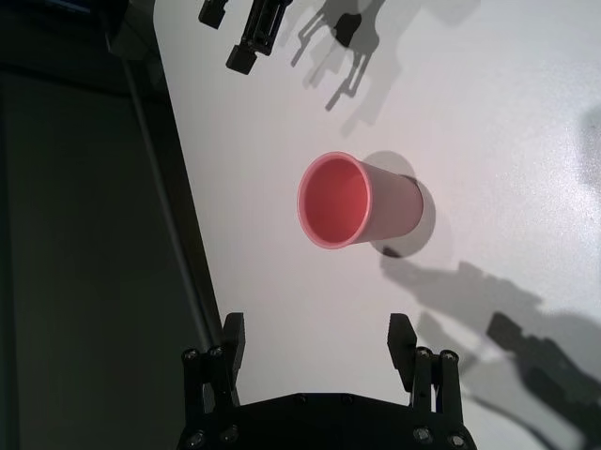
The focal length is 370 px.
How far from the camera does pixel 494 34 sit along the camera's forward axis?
0.26 m

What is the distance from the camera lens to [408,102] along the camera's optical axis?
30.4cm

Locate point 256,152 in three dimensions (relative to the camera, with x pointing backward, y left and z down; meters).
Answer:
(-0.457, 0.050, -0.090)

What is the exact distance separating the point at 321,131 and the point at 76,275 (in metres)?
0.78

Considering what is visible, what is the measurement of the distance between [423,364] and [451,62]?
23.5 cm

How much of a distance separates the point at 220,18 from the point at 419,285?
11.53 inches

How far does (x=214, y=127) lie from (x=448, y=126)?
0.35 m

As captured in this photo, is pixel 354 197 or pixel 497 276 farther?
pixel 354 197

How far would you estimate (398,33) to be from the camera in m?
0.31

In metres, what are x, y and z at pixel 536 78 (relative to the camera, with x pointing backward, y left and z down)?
(-0.235, -0.155, -0.095)

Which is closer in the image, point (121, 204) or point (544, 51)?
point (544, 51)

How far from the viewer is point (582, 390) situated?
0.21 metres

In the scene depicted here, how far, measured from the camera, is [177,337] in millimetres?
930

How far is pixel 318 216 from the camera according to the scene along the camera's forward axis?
283mm

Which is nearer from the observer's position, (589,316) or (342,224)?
(589,316)

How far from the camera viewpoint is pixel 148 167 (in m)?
1.22

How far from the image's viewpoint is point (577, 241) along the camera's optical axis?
0.715ft
